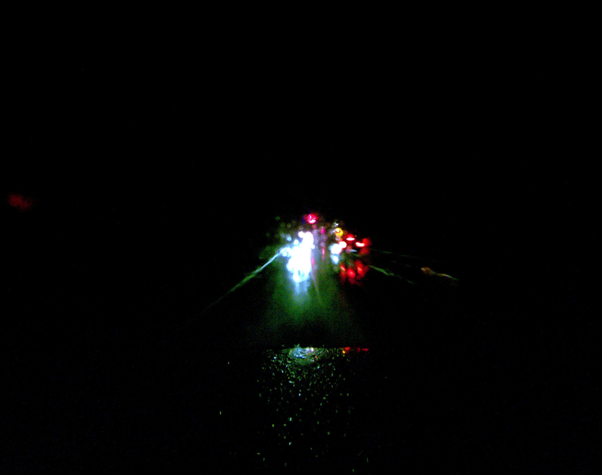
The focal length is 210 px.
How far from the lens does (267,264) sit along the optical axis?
1224 centimetres

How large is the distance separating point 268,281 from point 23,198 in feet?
20.2

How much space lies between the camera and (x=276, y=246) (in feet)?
103

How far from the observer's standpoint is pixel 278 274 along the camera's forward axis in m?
9.33

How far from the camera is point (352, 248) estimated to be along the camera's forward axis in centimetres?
1444

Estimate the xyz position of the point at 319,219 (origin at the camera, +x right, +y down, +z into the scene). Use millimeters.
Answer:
(5641, -6795, 69641)

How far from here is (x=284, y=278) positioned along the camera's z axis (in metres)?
8.30

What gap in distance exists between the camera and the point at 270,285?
7329 millimetres

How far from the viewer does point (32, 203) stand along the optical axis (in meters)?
4.56

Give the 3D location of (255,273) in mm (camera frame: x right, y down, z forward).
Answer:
(-2086, 1481, 9394)

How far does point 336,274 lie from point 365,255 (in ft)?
20.3

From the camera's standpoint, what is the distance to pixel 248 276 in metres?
8.57

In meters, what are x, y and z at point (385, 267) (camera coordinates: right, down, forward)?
(4.09, 1.38, 10.38)

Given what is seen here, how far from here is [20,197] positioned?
452cm
